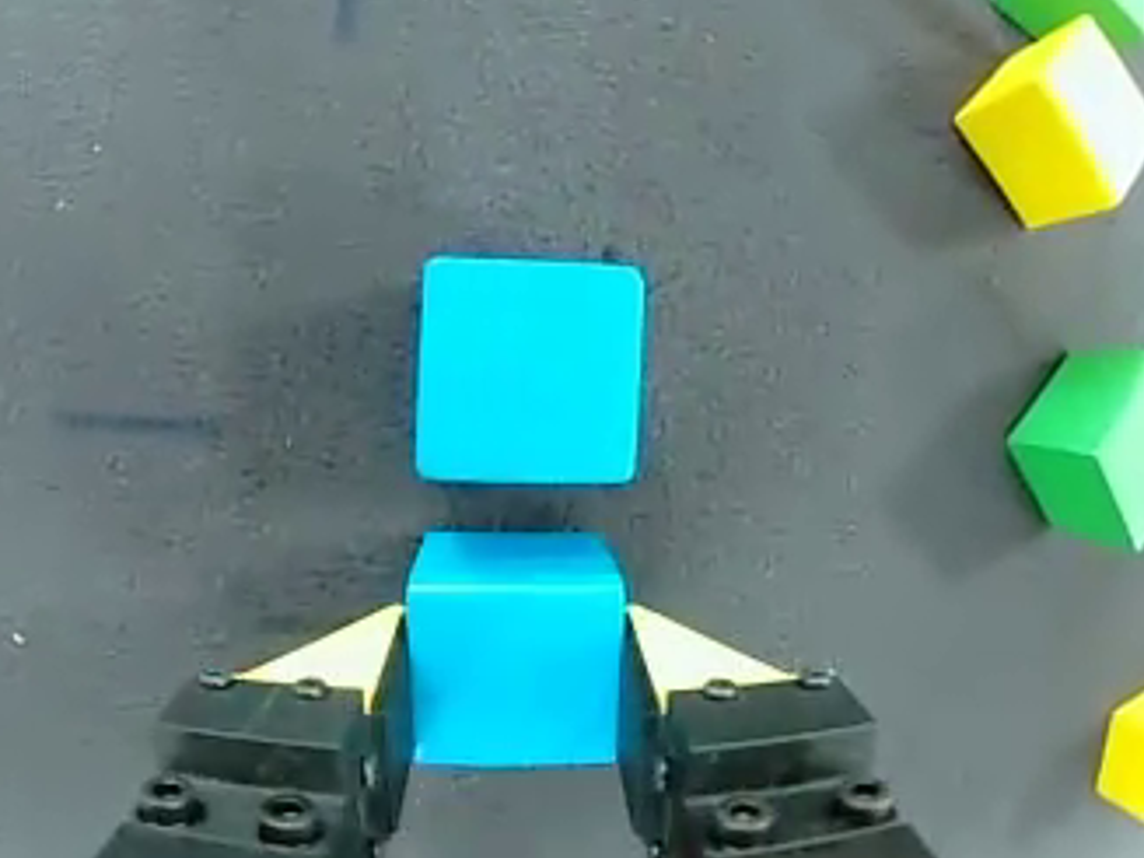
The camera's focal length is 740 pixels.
[request] If the photo were cut along a vertical line running between the blue cube at (530, 341) and the green cube at (1103, 446), which piece would hold the green cube at (1103, 446), the left or right one?
[reply] right
[request] After turning the image a quarter turn counterclockwise, would the blue cube at (530, 341) sit above or below the green cube at (1103, 446)?
[reply] below
